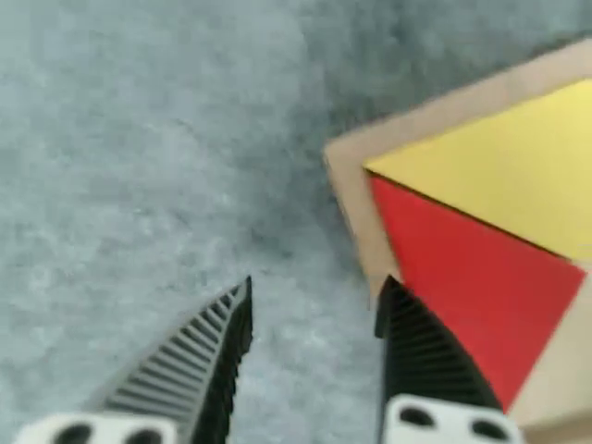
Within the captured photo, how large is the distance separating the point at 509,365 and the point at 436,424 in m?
0.076

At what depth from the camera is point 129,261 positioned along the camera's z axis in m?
0.141

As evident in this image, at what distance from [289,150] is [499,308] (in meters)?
0.082

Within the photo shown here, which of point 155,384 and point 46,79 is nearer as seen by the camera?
point 155,384

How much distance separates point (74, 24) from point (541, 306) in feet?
0.561

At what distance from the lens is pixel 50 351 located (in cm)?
15.0

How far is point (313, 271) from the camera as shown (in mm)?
134

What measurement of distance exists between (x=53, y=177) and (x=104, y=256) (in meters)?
0.031

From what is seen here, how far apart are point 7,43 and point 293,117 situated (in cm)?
9.8

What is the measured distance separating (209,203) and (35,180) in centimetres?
6.1

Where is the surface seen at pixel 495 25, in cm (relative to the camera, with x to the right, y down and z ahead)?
(5.7, -5.6, 11.8)

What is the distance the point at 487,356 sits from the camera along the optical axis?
133mm

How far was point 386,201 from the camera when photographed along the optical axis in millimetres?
130

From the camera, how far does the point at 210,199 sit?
0.135m

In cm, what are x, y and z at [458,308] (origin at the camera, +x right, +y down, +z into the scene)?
(5.2, 2.6, 13.2)

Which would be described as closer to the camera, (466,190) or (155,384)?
(155,384)

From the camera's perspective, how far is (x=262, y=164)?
13.1cm

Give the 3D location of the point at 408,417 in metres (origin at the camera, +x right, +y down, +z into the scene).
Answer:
(0.020, 0.034, 0.075)

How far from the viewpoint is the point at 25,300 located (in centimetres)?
14.8

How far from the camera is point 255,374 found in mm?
141
